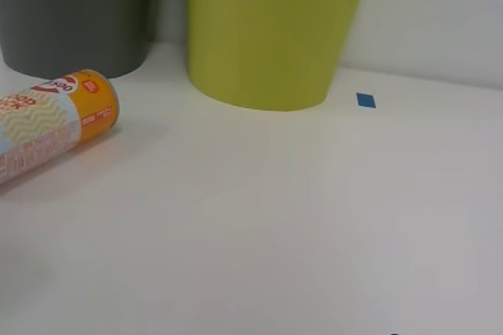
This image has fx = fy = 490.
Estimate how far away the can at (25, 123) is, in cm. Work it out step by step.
True span ≈ 5.1 cm
Edges: (13, 94), (43, 162)
Span in pixels = √((43 - 13)² + (162 - 94)²) = 74 px
Distance = focal length × true span / span in pixels = 490 × 5.1 / 74 = 33.8 cm
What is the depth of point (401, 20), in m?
0.58
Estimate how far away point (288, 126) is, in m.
0.47
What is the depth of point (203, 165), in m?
0.40
